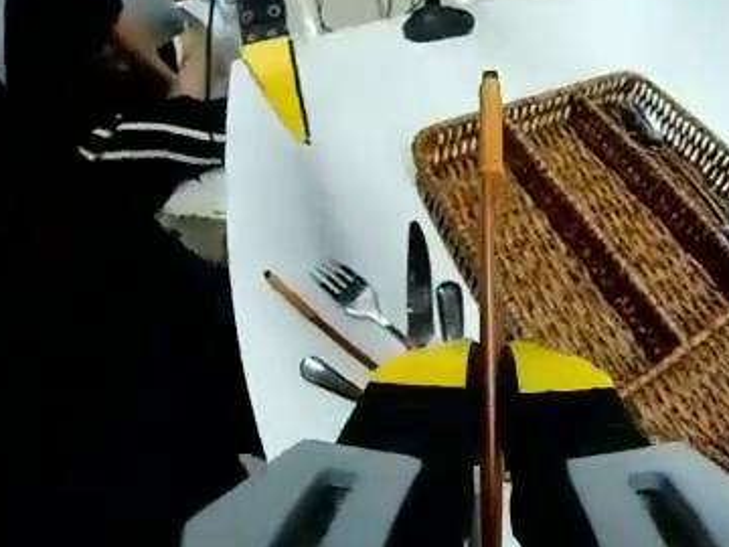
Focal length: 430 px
> Find the depth of point 705,197. Answer in inches. No need to be exact. Just the number.
11
> please estimate depth for point 661,383
Answer in inches. No need to be exact. Just the number.
9
> Which sits further from the lens, point 389,315 or point 444,29?
point 444,29
> Point 651,201 — depth (inches)? No need to be exact. Just the number.
12
